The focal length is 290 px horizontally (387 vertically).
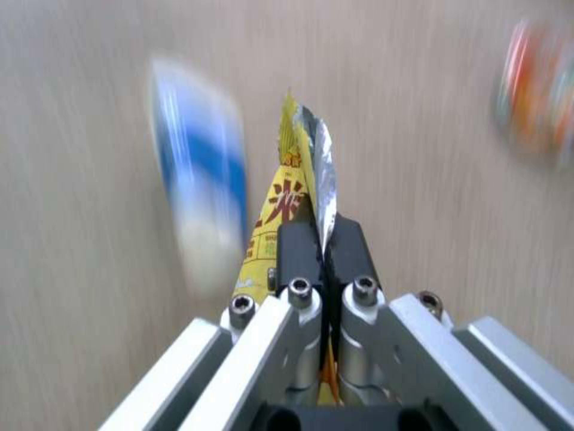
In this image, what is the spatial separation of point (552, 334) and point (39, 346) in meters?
0.353

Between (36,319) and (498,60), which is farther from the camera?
(498,60)

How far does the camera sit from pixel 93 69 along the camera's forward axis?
0.324 metres

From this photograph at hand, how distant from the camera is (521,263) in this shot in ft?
0.748

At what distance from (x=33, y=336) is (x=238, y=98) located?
227 mm

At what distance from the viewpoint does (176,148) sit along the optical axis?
8.01 inches

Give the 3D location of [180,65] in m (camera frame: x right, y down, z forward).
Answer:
(-0.123, -0.130, 0.333)

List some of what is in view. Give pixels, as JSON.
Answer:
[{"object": "yellow wrapper", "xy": [287, 197]}]

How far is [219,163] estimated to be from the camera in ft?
0.704

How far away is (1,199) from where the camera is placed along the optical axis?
0.241m

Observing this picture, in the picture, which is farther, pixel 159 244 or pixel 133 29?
pixel 133 29

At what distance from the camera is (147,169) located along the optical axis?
26.1 cm

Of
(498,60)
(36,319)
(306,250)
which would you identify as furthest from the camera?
(498,60)

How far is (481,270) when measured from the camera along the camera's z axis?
224 mm

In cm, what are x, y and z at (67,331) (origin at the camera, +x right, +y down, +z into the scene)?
(-15.0, 5.9, 19.5)

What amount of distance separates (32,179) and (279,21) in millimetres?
303

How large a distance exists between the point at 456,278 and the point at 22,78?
0.455 meters

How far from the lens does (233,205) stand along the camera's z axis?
0.221 m
